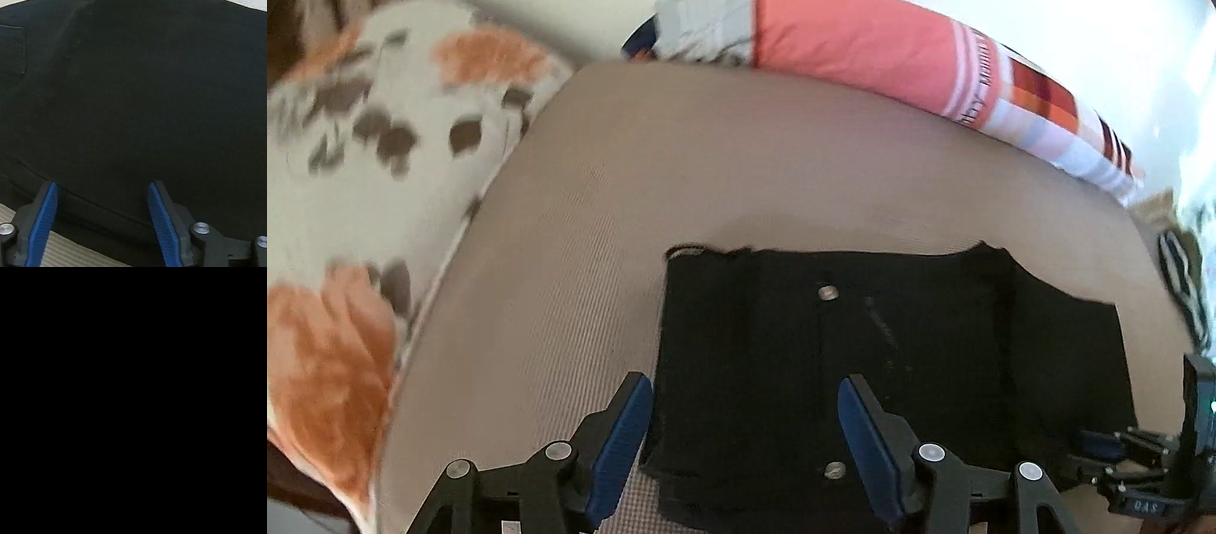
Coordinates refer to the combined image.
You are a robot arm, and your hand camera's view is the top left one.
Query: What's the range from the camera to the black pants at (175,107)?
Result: 144 millimeters
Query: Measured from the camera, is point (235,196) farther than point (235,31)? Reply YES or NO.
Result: NO
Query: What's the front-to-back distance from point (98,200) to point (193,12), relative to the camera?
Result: 35 millimeters
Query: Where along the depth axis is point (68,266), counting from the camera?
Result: 124 millimeters
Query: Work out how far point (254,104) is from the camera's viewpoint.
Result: 134 millimeters
